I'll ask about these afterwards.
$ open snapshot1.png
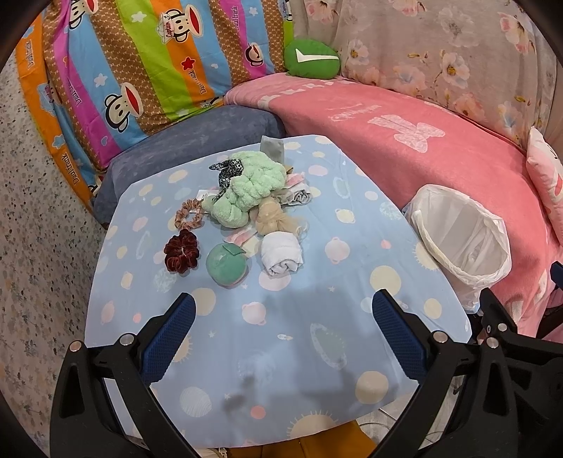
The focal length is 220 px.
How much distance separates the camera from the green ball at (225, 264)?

31.4 centimeters

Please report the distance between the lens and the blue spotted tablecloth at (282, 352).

25.2 centimeters

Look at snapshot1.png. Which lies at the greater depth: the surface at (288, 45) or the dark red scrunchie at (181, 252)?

the surface at (288, 45)

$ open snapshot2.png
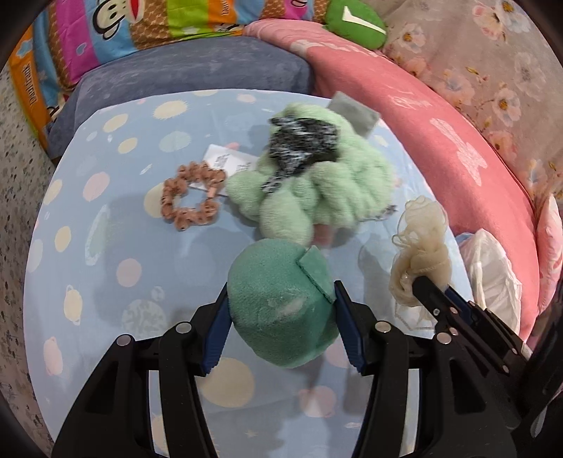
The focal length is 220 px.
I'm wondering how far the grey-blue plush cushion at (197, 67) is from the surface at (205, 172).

43.3 centimeters

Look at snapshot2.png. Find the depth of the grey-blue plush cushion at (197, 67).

41.5 centimeters

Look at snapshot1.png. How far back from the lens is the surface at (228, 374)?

23.3 centimeters

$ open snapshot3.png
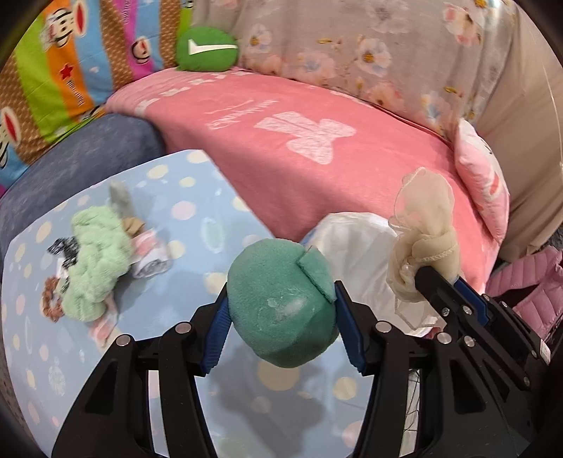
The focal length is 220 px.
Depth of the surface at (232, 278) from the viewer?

10.6 centimeters

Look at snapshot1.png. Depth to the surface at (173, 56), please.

65.6 centimeters

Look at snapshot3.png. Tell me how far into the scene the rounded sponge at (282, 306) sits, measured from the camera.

9.5 centimeters

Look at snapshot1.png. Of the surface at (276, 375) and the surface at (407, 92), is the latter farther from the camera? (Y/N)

Y

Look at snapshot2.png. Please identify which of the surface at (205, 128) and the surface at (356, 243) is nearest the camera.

the surface at (356, 243)

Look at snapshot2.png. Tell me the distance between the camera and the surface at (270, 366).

16.6 centimeters

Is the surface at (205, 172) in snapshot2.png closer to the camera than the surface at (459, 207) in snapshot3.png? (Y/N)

Y

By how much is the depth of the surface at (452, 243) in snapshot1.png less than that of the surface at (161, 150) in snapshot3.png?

23.5 centimeters

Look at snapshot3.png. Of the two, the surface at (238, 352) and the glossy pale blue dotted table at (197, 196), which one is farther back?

the glossy pale blue dotted table at (197, 196)

